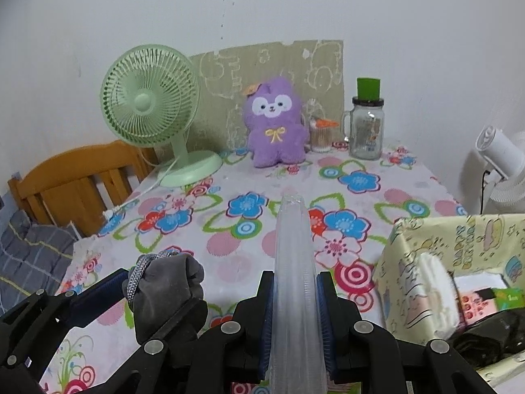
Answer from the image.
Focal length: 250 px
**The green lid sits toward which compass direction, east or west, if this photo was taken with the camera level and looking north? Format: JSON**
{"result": "east"}

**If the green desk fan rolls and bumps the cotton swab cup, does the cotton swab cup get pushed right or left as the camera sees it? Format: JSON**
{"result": "right"}

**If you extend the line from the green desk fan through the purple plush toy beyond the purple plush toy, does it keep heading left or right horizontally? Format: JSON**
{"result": "right"}

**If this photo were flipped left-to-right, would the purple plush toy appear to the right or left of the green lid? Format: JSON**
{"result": "right"}

